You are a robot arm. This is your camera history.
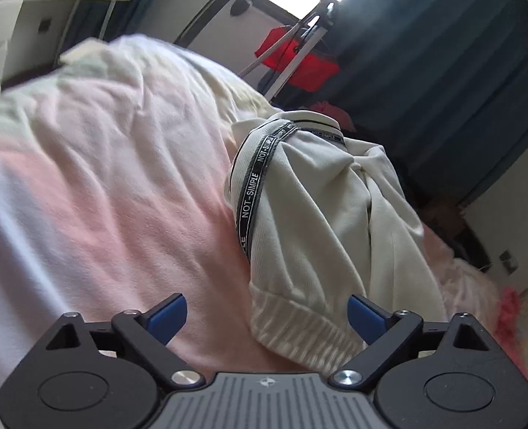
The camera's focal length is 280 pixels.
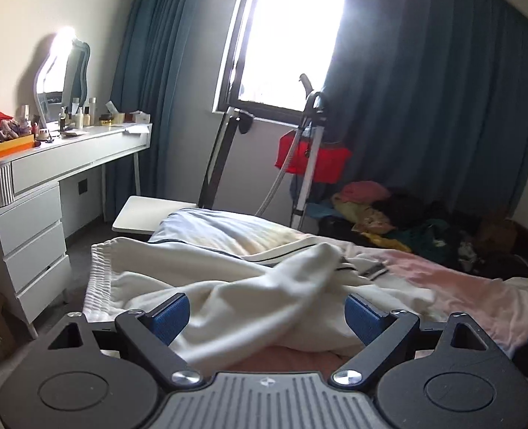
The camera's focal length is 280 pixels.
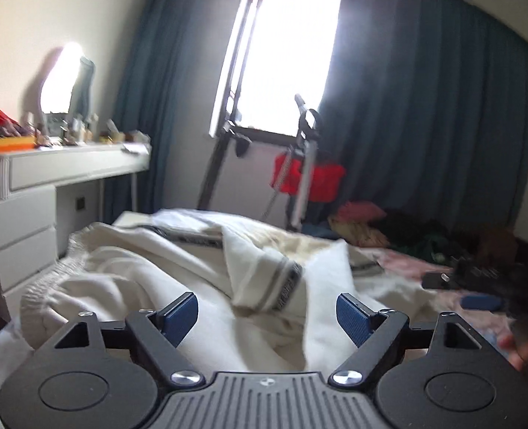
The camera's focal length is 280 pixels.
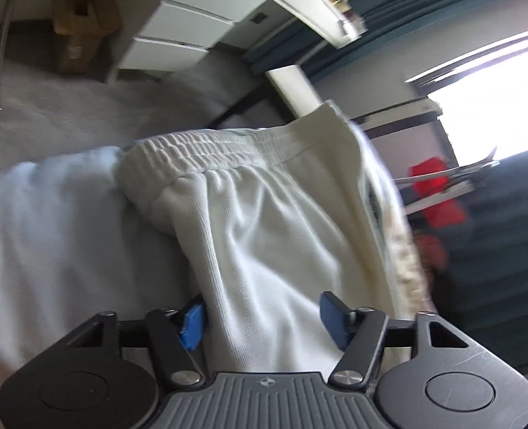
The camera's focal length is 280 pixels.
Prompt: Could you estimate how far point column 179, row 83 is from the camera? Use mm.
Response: ~1222 millimeters

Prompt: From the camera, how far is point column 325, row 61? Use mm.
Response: ~1646 millimeters

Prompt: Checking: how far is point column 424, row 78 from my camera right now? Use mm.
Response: ~1495 millimeters

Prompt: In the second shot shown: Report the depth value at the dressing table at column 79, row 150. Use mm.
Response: ~1014 millimeters

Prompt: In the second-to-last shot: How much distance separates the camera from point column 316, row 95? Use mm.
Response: ~1752 millimeters

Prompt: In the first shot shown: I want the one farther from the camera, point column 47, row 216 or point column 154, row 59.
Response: Point column 154, row 59

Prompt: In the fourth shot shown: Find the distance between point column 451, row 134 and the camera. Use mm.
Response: ~1503 millimeters

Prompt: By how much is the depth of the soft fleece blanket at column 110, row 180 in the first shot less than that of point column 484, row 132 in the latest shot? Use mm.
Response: 1144 millimeters

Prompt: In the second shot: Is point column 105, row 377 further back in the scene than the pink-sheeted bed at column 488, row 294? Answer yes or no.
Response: No

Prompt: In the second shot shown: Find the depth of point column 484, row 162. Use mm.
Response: ~1483 millimeters

